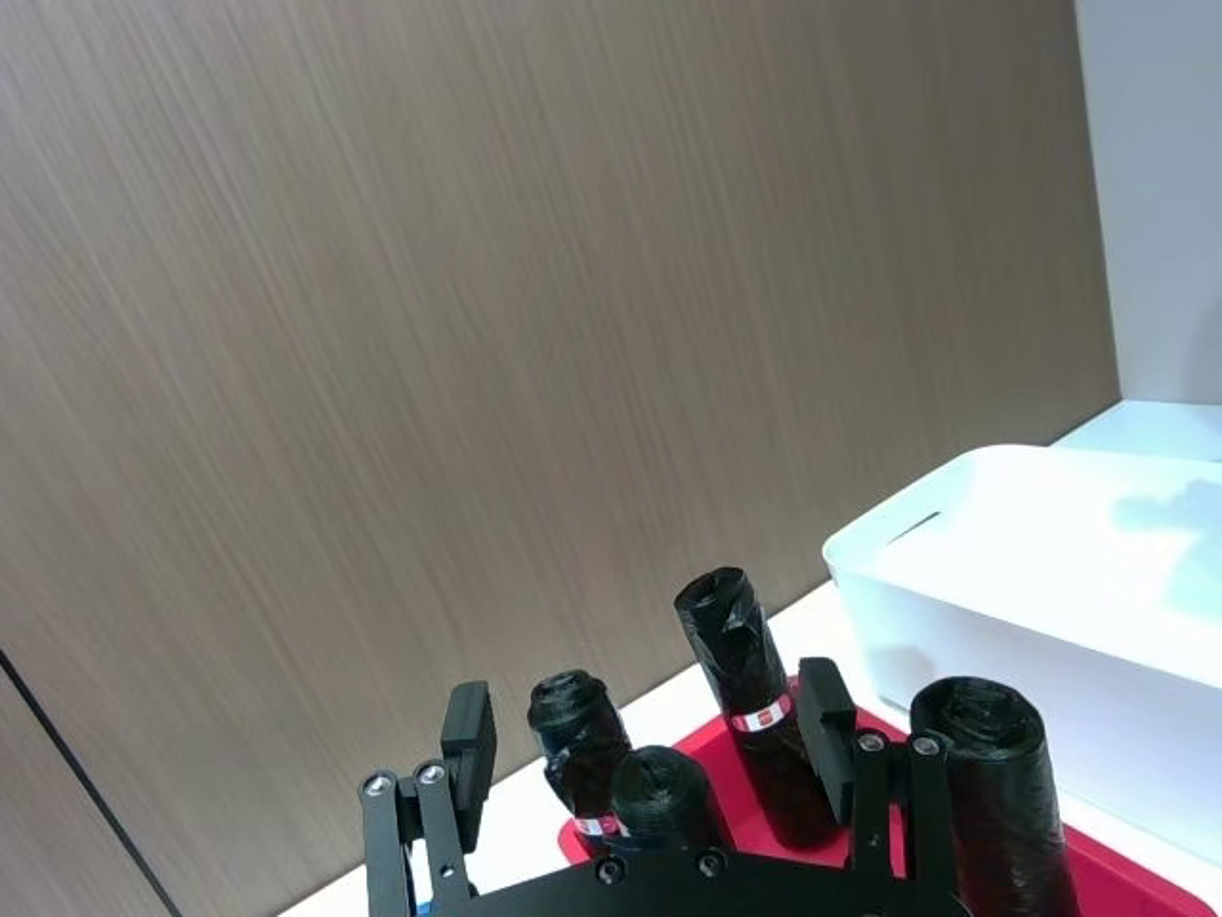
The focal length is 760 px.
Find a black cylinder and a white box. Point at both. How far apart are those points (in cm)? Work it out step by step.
Black cylinder: pixel (718, 610), depth ≈ 39.1 cm
White box: pixel (1054, 574), depth ≈ 56.2 cm
Gap in the image plane ≈ 27.8 cm
Depth gap = 56.2 - 39.1 = 17.1 cm
Distance = sqrt(gap in the image plane^2 + depth gap^2) = sqrt(27.8^2 + 17.1^2) = 32.6 cm
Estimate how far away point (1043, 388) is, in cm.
77.6
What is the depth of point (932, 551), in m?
0.569
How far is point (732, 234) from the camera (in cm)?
59.6
